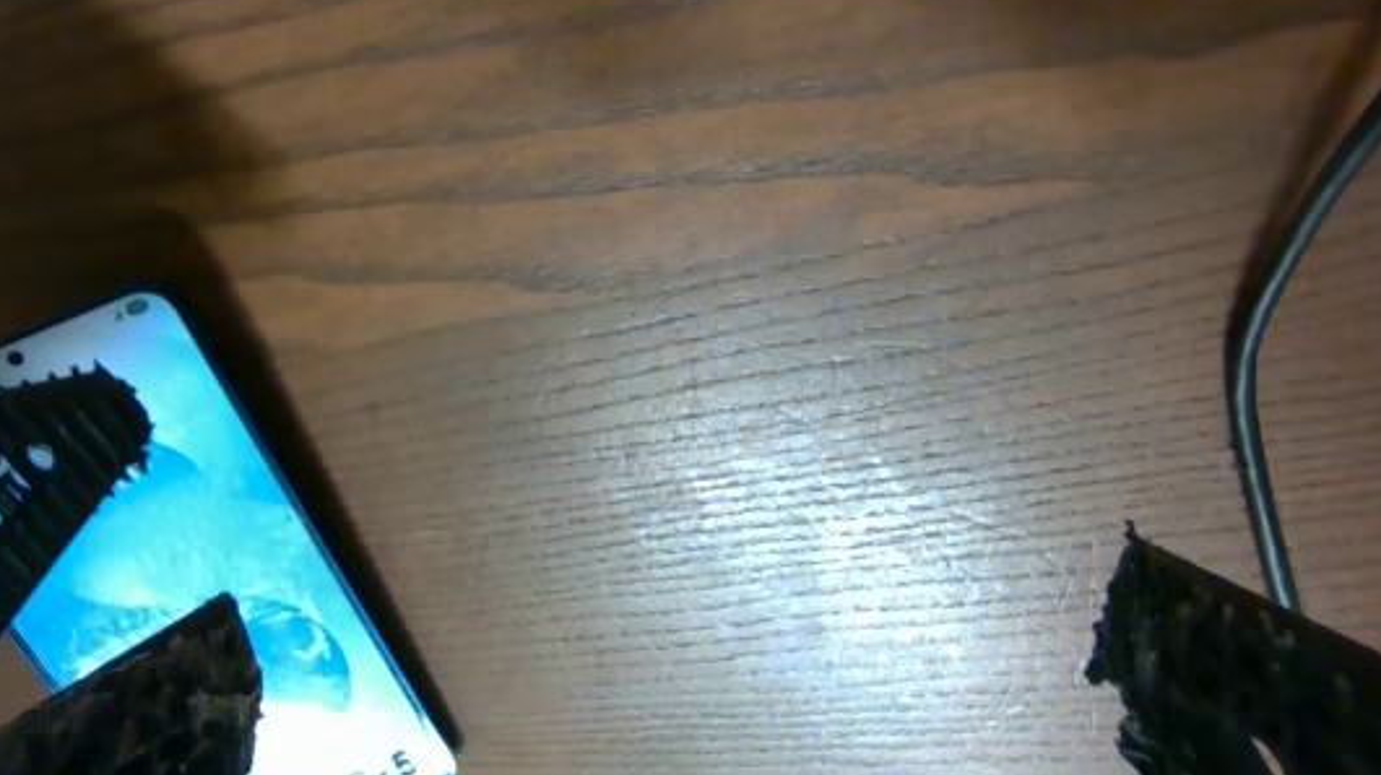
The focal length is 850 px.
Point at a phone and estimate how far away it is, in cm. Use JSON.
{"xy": [201, 531], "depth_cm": 21.0}
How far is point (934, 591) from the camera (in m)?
0.19
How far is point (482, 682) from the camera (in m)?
0.23
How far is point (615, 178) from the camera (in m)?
0.17
